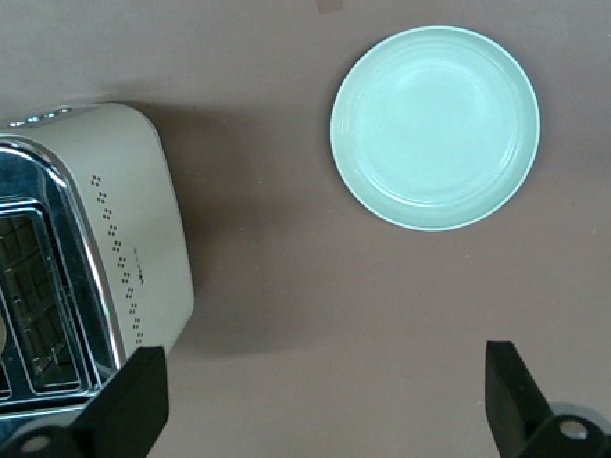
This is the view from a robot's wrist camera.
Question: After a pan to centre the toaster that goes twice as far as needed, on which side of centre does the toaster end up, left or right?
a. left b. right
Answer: b

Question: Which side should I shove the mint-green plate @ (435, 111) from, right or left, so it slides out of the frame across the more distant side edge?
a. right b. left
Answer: a

